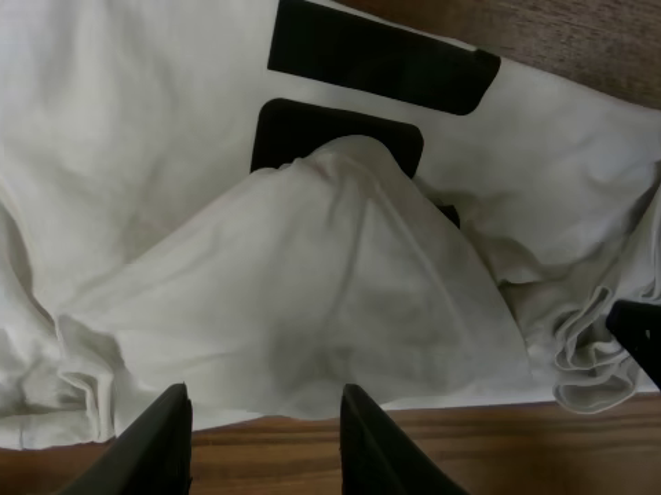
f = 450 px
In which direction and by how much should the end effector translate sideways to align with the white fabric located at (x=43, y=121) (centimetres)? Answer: left by 7.1
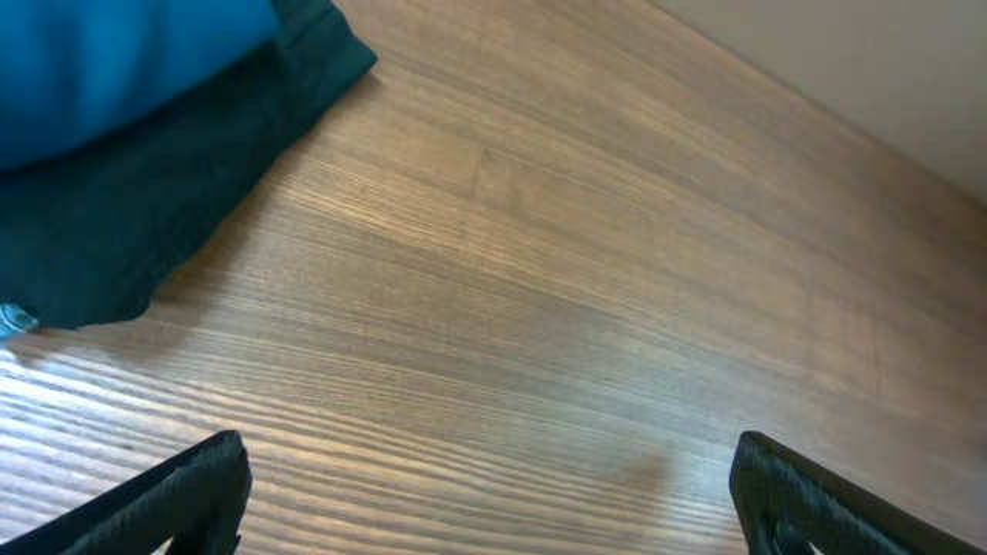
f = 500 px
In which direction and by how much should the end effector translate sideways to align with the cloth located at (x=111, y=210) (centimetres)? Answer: left by 16.3
